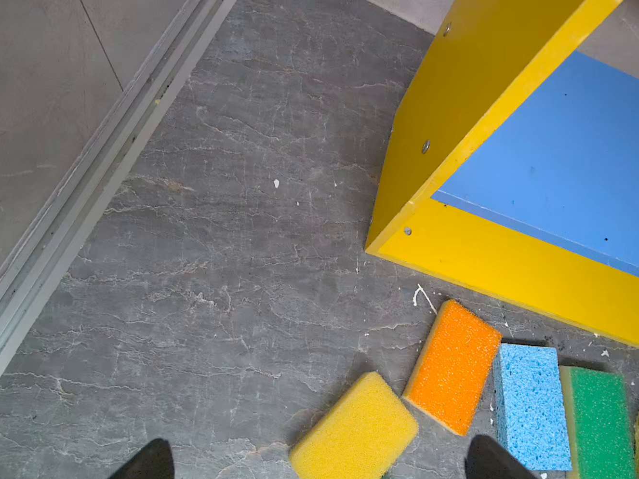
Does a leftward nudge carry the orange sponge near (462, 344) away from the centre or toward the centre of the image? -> toward the centre
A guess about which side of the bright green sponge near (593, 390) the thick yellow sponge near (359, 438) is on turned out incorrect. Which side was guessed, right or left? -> right
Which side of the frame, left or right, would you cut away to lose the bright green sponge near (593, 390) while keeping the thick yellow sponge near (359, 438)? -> right
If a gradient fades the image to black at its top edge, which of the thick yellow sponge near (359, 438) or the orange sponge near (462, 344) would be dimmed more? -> the orange sponge
